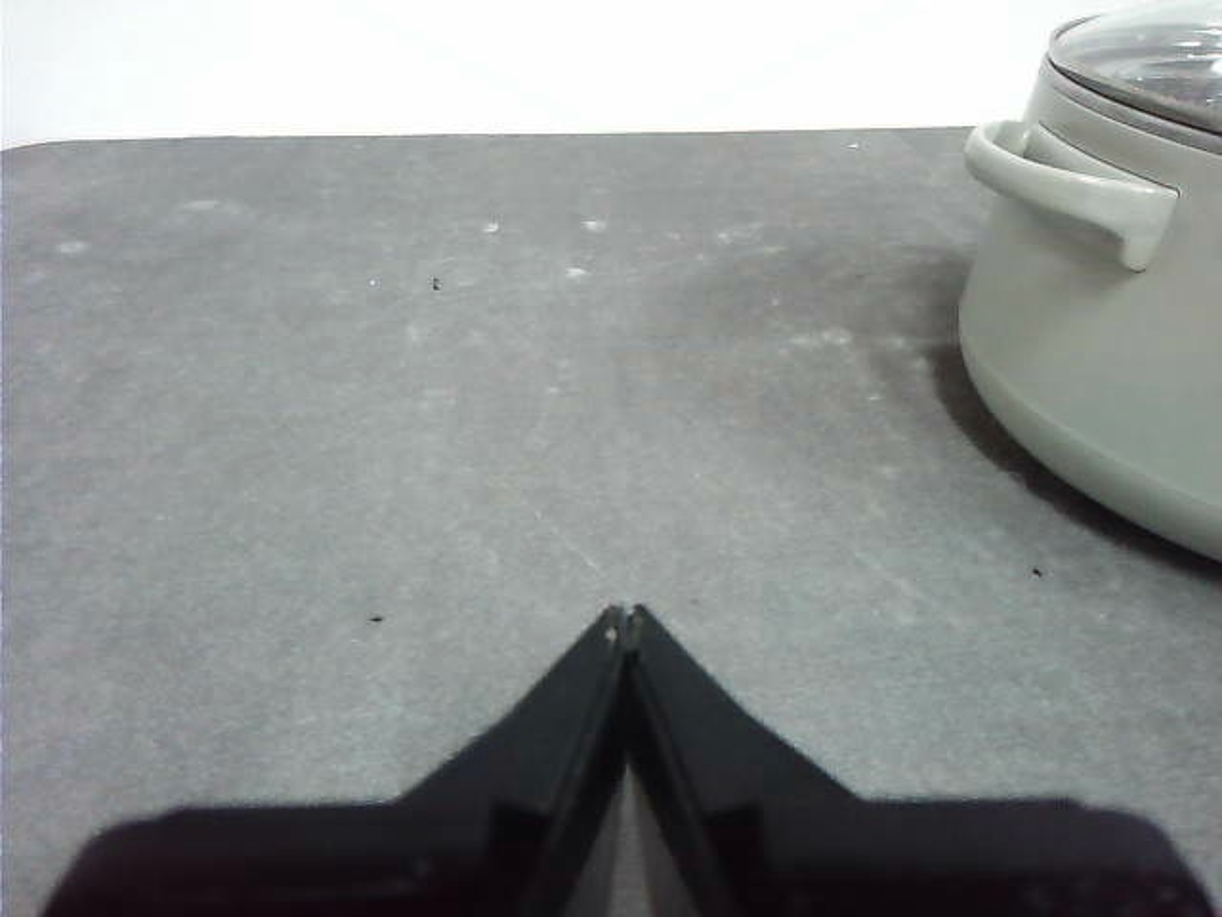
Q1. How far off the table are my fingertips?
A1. 4.0 inches

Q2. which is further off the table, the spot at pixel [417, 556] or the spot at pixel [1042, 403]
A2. The spot at pixel [1042, 403]

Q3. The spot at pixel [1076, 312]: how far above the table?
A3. 2.9 inches

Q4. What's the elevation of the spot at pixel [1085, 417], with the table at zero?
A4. 1.7 inches

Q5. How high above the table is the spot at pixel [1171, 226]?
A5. 4.4 inches

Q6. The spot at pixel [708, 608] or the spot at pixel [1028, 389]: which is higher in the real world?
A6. The spot at pixel [1028, 389]

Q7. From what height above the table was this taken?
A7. 8.0 inches

